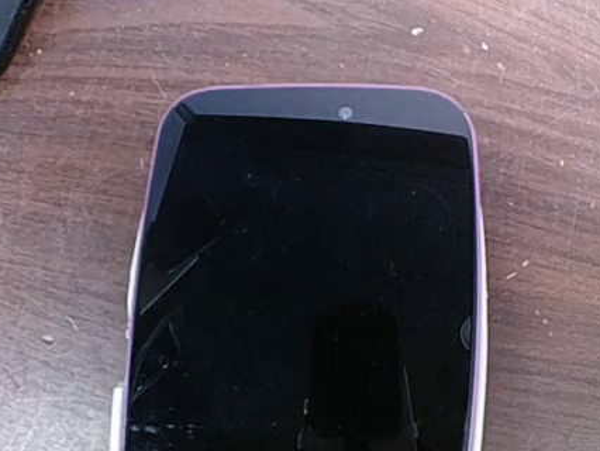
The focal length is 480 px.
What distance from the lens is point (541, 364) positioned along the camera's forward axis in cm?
11.5

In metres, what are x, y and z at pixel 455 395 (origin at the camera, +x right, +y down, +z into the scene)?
(0.034, 0.035, 0.094)

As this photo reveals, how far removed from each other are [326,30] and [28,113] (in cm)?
9.2

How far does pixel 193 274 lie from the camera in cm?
10.2

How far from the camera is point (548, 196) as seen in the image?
124 millimetres

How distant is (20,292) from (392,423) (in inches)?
4.01

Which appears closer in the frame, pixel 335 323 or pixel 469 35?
pixel 335 323

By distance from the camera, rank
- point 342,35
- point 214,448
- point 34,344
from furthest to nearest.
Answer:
point 342,35 → point 34,344 → point 214,448

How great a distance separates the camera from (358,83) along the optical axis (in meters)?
0.129

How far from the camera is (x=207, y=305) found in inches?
3.93

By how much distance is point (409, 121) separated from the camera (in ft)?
0.366

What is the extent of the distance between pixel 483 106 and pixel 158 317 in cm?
10.5

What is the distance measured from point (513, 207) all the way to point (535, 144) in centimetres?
2.2

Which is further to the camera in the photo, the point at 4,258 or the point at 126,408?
the point at 4,258

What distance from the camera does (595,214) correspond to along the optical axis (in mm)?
124

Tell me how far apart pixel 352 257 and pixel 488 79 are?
0.074 meters

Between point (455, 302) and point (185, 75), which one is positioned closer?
point (455, 302)

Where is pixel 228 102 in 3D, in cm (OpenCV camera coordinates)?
(-1.7, -3.0, 11.4)

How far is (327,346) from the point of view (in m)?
0.097

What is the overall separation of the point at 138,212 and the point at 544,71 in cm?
12.8

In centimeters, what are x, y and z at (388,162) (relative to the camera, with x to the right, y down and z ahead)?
(2.0, -1.5, 10.8)

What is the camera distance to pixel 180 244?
10.3cm

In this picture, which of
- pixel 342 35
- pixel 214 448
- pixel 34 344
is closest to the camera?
pixel 214 448
